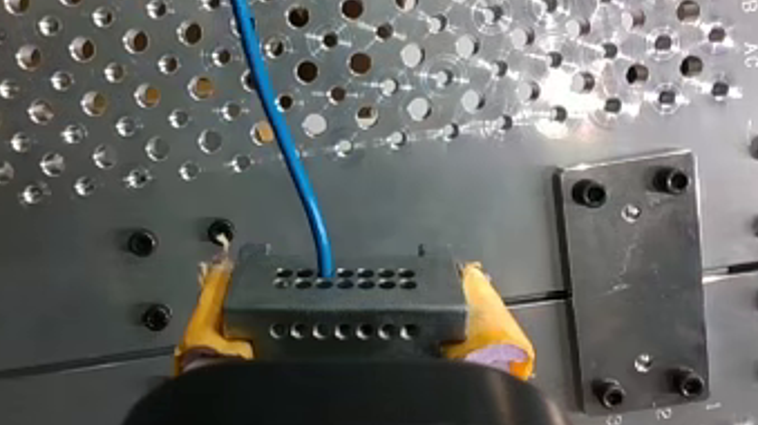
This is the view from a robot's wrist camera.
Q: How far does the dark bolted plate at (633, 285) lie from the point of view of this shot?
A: ~10.2 in
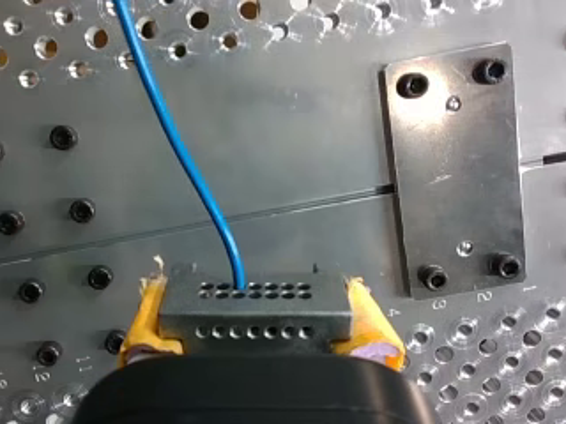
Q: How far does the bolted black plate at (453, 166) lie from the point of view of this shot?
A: ~8.6 in
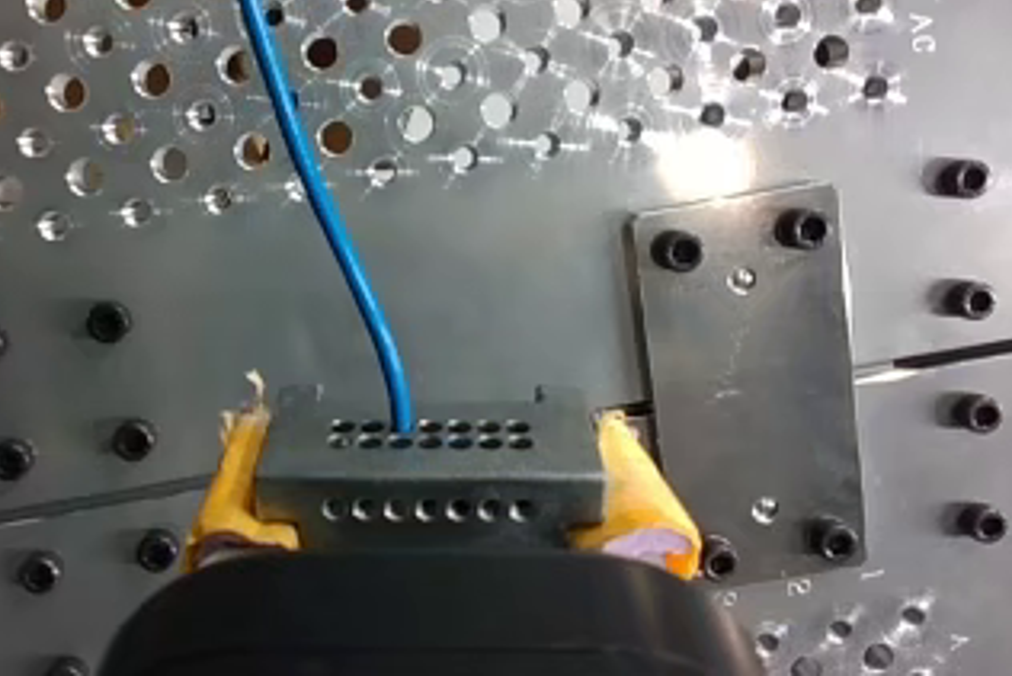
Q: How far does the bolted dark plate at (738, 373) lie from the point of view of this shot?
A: ~9.5 in
